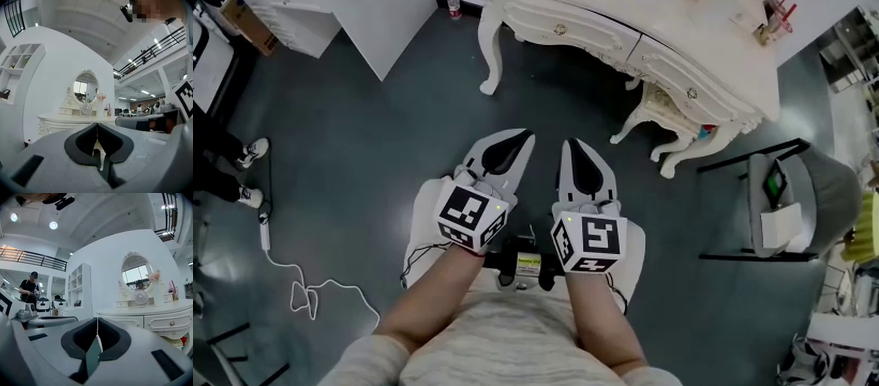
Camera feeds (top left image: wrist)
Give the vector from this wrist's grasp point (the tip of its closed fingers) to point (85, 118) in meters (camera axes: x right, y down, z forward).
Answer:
(-0.127, 0.177, 0.450)

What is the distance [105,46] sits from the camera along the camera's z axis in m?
3.894

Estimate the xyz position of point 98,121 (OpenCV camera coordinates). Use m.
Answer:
(0.016, 0.247, 0.526)

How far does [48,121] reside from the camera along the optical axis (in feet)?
1.168

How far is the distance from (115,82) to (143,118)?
14.544 feet

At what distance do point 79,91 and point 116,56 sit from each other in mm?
5037

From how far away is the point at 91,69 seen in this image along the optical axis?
3.620 feet

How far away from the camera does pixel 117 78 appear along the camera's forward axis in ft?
14.415

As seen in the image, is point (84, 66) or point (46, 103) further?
point (84, 66)

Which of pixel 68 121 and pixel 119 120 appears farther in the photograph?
pixel 68 121

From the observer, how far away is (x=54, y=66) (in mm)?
815

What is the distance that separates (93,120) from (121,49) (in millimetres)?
5362

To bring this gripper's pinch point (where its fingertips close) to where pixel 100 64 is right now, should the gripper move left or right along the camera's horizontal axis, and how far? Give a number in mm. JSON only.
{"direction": "right", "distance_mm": 76}

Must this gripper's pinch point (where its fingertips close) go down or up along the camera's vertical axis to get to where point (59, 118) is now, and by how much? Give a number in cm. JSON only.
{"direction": "down", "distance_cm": 13.2}

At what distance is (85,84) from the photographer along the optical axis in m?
1.012

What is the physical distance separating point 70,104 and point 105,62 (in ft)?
4.311

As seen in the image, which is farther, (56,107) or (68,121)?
(56,107)

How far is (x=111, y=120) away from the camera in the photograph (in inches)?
22.87

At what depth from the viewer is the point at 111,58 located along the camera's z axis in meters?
4.653

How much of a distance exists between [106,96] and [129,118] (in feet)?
3.417

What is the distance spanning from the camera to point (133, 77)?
300.8 centimetres

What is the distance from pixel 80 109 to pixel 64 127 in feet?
0.946

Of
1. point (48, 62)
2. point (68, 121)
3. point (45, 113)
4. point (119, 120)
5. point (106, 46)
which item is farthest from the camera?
point (106, 46)

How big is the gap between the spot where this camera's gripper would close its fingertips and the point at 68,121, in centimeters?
41.9

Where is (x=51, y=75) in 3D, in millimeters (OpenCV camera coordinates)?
(-757, -355, 776)

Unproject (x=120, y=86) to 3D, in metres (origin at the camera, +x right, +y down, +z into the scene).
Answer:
(1.804, -0.764, 4.129)

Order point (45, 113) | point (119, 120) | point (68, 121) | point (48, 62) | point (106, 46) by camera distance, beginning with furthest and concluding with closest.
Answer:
point (106, 46), point (48, 62), point (45, 113), point (68, 121), point (119, 120)
